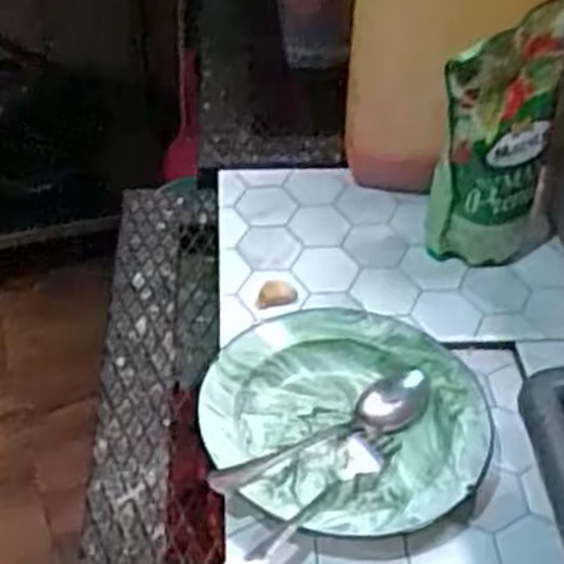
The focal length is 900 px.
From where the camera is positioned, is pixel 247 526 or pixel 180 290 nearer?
pixel 247 526

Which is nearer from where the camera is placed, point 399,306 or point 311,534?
point 311,534

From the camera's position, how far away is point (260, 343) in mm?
734

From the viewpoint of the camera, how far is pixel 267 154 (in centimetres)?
96.9

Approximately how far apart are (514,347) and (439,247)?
0.121 m

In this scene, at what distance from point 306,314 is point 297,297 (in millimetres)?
37

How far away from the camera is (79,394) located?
5.534 feet

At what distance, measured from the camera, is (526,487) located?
26.78 inches

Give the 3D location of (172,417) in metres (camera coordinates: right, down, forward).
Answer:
(-0.087, 0.107, 0.712)

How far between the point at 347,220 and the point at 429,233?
83mm

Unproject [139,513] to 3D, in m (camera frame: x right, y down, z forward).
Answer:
(-0.103, 0.166, 0.651)

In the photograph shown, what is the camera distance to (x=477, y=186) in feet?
2.498

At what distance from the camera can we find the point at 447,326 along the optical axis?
787mm

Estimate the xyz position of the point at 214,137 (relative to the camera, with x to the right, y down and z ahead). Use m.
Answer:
(-0.073, -0.156, 0.968)

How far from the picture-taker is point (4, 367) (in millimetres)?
1726

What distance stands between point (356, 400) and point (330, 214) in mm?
227

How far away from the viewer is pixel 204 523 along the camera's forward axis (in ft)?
2.118

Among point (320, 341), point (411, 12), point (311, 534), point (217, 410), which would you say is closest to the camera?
point (311, 534)

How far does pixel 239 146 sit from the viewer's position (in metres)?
0.963

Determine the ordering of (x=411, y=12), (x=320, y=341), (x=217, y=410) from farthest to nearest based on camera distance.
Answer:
(x=411, y=12) → (x=320, y=341) → (x=217, y=410)

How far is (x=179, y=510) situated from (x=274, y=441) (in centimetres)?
9.0

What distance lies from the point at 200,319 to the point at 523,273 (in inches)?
11.81

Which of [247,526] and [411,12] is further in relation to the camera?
[411,12]
